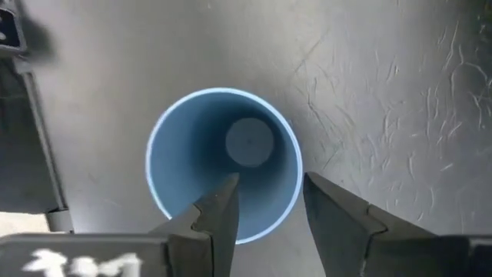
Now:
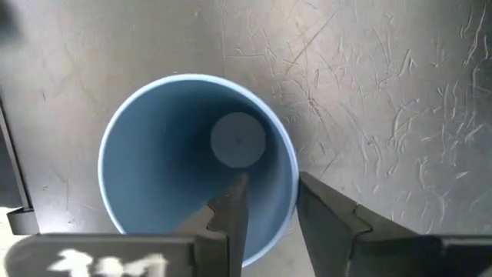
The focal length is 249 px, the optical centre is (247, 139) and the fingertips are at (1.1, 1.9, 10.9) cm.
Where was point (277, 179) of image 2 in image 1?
[284, 174]
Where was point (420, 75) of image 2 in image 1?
[405, 80]
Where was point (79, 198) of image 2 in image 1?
[110, 197]
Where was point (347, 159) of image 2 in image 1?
[345, 155]
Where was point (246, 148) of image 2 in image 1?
[256, 149]
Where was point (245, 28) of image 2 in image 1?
[251, 43]
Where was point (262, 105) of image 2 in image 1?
[270, 110]
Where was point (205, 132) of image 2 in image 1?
[221, 136]
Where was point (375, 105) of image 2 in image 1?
[367, 107]
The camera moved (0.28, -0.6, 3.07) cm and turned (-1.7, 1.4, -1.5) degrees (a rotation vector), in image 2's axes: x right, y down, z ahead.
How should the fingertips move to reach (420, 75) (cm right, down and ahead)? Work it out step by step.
In image 1: (405, 80)
Lens distortion: small
With the camera's turn undone = (405, 80) rotated by (1.7, -1.4, 1.5) degrees = (399, 77)
Parallax in x = 399 - 420 = -21 px
Pixels from centre = 399 - 247 = 152 px
Depth = (focal length * move right - pixels from centre * move ahead) / parallax = (249 * 0.28 - 152 * 3.07) / (-21) = (69.72 - 466.64) / (-21) = -396.92 / (-21) = 18.9 cm
Right of the camera ≈ 13.3 cm
Down from the camera ≈ -4.9 cm
Offset = (right, down, depth) - fingertips = (13.3, -4.9, 18.9) - (1.1, 1.9, 10.9) = (12.2, -6.8, 8.0) cm
Between the fingers? no
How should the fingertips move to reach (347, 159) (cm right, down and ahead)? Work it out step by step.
In image 1: (345, 155)
Lens distortion: small
With the camera's turn undone = (345, 155) rotated by (1.7, -1.4, 1.5) degrees = (338, 150)
Parallax in x = 338 - 347 = -9 px, too small to triangulate
Depth ≈ 21.1 cm
Right of the camera = (x - centre x) * depth / focal length = (347 - 247) * 21.1 / 249 = 8.5 cm
Down from the camera = (y - centre y) * depth / focal length = (159 - 139) * 21.1 / 249 = 1.7 cm
Offset = (right, down, depth) - fingertips = (8.5, 1.7, 21.1) - (1.1, 1.9, 10.9) = (7.4, -0.2, 10.2) cm
Between the fingers? no
